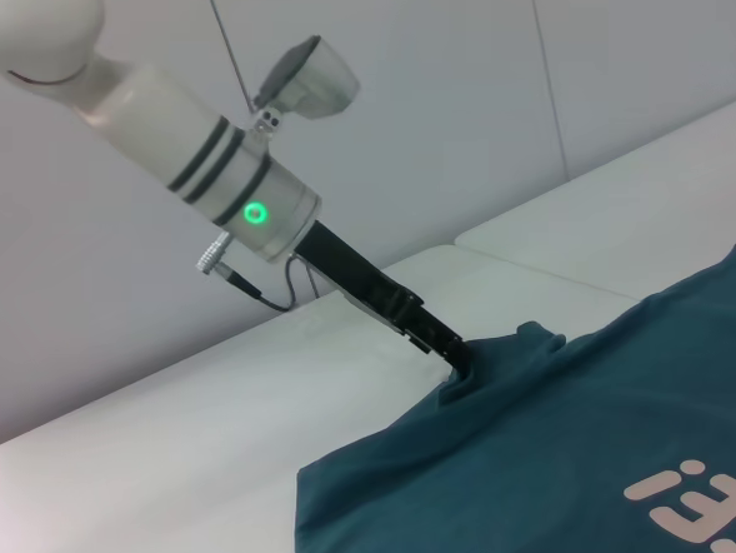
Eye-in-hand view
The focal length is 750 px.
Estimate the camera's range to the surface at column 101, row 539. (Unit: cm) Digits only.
55.9
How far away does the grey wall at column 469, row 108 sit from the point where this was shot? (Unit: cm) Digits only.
93.6
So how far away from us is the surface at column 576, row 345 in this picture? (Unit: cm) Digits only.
58.9
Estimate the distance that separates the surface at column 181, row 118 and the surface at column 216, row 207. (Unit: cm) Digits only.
6.0
